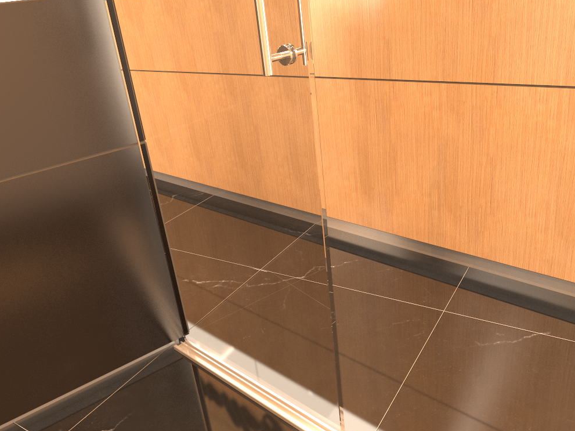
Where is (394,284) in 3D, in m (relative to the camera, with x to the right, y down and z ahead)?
(0.53, 0.34, 2.55)

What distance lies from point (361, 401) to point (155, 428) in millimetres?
755

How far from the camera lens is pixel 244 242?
1660 mm

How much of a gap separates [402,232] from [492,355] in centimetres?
89

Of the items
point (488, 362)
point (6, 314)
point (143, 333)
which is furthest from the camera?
point (143, 333)

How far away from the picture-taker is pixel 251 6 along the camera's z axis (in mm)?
1259

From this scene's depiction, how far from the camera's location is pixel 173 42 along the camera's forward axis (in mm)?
1524

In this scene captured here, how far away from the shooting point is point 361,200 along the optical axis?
9.44 feet

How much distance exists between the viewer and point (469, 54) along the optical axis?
2.17m

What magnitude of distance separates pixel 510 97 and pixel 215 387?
1.67 meters

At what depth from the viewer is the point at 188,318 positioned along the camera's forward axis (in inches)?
84.6

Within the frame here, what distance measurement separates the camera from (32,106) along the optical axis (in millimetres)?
1657

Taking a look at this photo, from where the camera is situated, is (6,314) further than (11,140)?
Yes

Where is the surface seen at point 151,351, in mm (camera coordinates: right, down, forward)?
(-577, 577, 2180)

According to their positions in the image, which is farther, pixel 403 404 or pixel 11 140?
pixel 403 404

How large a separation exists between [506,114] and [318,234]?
1213mm

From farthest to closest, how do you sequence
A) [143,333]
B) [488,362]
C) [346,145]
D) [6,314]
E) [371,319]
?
[346,145] > [371,319] > [143,333] > [488,362] > [6,314]

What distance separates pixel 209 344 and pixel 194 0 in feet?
4.35

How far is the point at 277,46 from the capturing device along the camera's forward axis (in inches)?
49.2

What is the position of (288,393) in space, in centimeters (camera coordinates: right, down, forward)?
(0, 63, 182)

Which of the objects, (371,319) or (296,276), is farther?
(371,319)

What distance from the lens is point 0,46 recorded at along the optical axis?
5.12 ft

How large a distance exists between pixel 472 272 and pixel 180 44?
1.81 m
